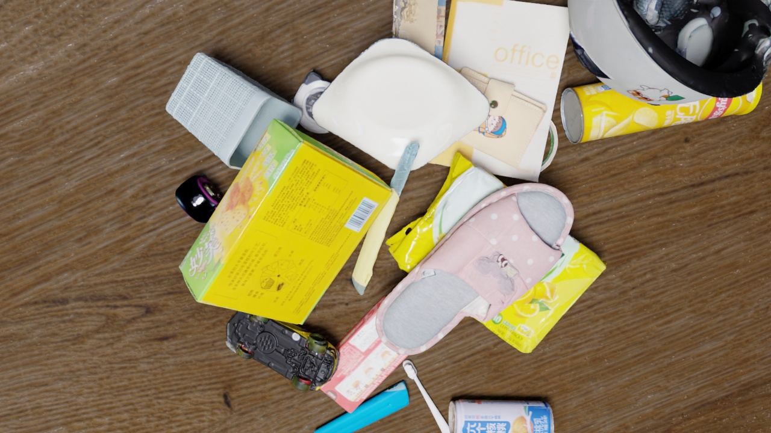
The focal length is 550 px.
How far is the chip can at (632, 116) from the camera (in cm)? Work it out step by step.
Edge pixels: (561, 118), (761, 84)
Real span across the view ≈ 24.5 cm
Span in the image = √((761 - 561)² + (118 - 84)²) = 203 px
Distance = focal length · real span / span in the image = 550 · 24.5 / 203 = 66.4 cm
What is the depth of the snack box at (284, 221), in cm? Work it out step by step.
Edge pixels: (336, 151), (232, 310)
Real span across the view ≈ 22.0 cm
Span in the image = √((336 - 232)² + (310 - 151)²) = 190 px
Distance = focal length · real span / span in the image = 550 · 22.0 / 190 = 63.7 cm
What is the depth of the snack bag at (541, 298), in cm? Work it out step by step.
Edge pixels: (427, 208), (565, 312)
Real span across the view ≈ 21.9 cm
Span in the image = √((565 - 427)² + (312 - 208)²) = 173 px
Distance = focal length · real span / span in the image = 550 · 21.9 / 173 = 69.6 cm
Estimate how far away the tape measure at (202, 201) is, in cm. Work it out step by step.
Edge pixels: (181, 183), (213, 213)
Real span across the view ≈ 5.3 cm
Span in the image = √((213 - 181)² + (213 - 183)²) = 44 px
Distance = focal length · real span / span in the image = 550 · 5.3 / 44 = 66.2 cm
